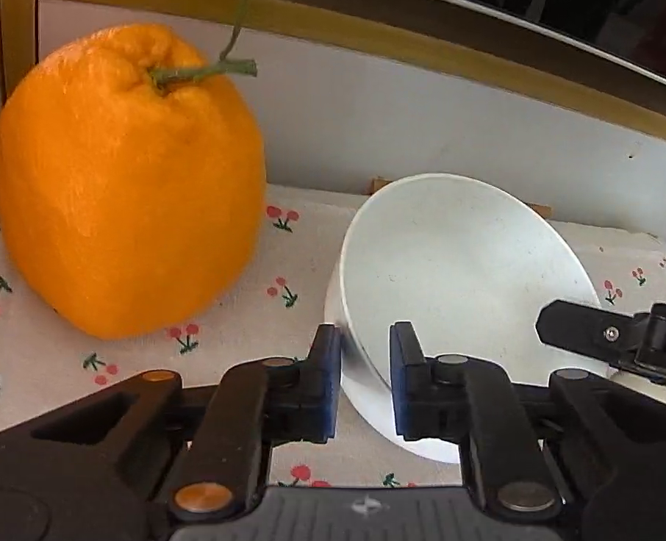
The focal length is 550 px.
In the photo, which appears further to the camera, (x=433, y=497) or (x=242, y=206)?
(x=242, y=206)

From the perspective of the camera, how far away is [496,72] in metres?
0.228

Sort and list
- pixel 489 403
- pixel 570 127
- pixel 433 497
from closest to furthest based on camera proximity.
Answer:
pixel 433 497 < pixel 489 403 < pixel 570 127

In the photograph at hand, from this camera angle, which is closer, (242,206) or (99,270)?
(99,270)

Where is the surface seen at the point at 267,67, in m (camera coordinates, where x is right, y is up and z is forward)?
(-0.028, 0.083, 0.212)

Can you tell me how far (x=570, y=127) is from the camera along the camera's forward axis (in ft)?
0.851

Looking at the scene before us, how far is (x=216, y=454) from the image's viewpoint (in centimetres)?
7.3

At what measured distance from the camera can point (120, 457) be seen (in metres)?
0.071

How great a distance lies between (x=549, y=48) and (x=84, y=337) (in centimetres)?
24.4

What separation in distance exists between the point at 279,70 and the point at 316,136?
39 mm

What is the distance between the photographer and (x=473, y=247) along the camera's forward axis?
19.6cm

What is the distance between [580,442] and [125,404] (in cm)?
7.5

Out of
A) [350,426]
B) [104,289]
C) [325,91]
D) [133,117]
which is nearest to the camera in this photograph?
[133,117]

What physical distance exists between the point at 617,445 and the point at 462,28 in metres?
0.204

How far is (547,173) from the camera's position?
0.932ft

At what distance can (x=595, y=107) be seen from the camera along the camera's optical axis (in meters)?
0.250

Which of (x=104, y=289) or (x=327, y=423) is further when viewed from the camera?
(x=104, y=289)

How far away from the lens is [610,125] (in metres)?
0.260

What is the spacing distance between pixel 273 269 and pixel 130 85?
107 mm

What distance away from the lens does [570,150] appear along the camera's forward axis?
0.273m

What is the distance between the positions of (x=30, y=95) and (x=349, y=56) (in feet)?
0.432

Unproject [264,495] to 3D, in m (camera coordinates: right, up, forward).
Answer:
(-0.009, -0.029, 0.066)

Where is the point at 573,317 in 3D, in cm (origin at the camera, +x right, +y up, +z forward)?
(8.5, -1.8, 18.1)
